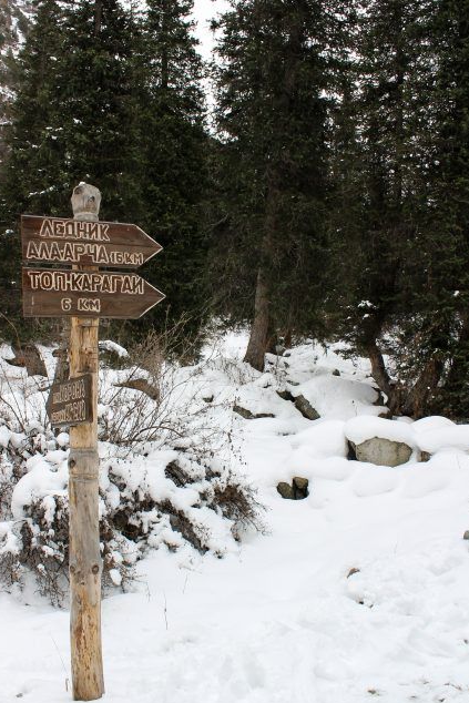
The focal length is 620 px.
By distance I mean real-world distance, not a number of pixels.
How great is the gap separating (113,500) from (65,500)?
22.5 inches

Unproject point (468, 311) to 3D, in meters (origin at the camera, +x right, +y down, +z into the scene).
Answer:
(4.44, -0.77, 11.91)

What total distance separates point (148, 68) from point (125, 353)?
42.2 feet

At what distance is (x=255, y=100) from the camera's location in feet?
52.3

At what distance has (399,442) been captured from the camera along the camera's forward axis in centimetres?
971

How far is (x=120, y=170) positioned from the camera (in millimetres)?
16972

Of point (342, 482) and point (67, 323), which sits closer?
point (67, 323)

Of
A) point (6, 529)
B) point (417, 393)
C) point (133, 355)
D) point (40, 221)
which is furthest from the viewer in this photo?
point (417, 393)

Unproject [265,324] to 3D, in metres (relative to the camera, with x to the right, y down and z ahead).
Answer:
(0.82, -0.72, 16.47)

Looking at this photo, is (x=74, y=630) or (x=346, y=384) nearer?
(x=74, y=630)

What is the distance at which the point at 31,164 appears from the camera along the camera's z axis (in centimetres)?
1774

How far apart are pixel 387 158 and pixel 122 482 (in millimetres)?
10581

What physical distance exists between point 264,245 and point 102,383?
890 centimetres

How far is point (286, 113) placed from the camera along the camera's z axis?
16.0m

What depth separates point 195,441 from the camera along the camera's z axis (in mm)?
8007

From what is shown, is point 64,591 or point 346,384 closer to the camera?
point 64,591

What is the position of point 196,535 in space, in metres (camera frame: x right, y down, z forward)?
(-0.41, 2.02, 6.81)

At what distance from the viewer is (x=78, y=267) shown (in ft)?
13.1

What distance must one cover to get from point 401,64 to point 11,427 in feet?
39.5

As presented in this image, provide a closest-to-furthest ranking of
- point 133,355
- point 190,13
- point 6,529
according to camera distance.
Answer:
point 6,529 → point 133,355 → point 190,13

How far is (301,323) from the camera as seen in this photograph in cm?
1655

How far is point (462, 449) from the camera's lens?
9280 millimetres

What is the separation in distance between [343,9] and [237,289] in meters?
7.71
